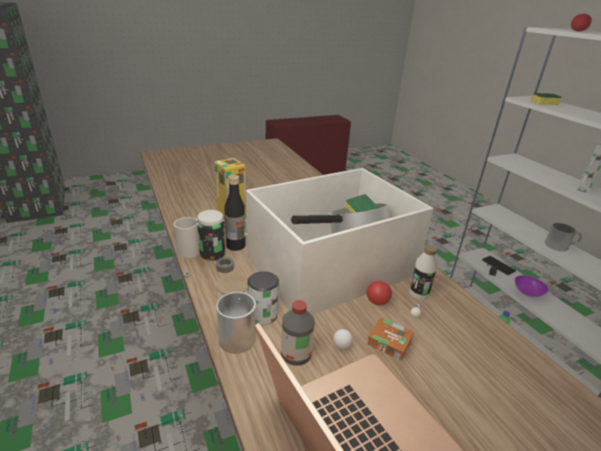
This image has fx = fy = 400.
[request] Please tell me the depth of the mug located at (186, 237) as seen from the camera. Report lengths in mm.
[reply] Around 1143 millimeters.
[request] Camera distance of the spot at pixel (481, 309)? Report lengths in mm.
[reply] Around 1050 millimeters.
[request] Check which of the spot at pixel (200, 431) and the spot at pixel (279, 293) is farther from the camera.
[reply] The spot at pixel (200, 431).
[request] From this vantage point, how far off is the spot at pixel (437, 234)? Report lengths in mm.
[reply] Around 2802 millimeters.
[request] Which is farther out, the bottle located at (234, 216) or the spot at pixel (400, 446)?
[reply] The bottle located at (234, 216).
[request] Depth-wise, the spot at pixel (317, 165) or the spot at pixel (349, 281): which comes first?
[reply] The spot at pixel (349, 281).
